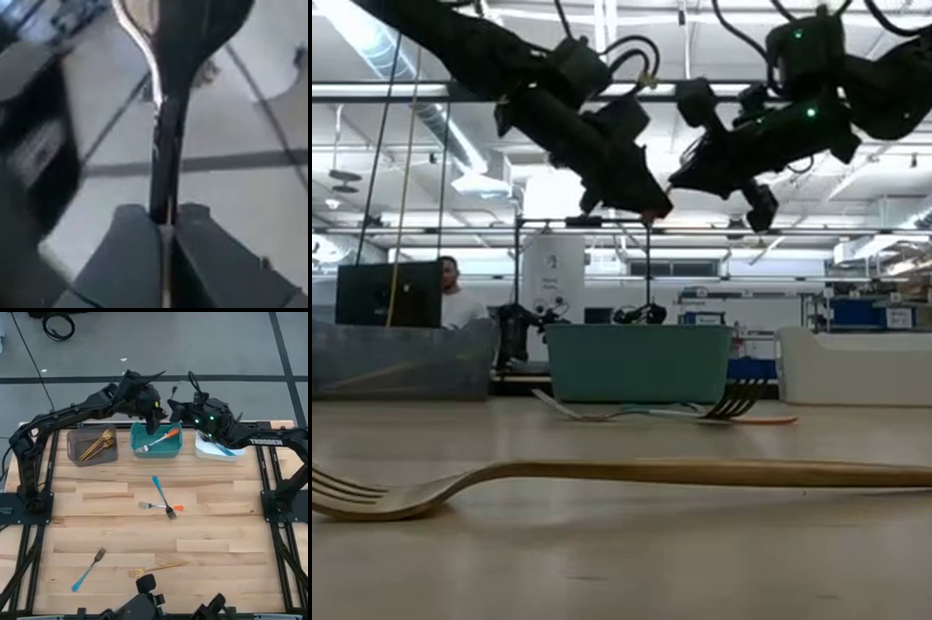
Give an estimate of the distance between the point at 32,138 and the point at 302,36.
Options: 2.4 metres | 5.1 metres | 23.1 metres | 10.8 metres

2.4 metres

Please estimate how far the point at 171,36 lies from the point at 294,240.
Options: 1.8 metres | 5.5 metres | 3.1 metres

1.8 metres

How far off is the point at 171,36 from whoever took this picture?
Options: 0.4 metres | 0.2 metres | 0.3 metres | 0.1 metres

0.1 metres

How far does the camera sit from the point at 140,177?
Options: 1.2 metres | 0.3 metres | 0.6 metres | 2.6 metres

2.6 metres

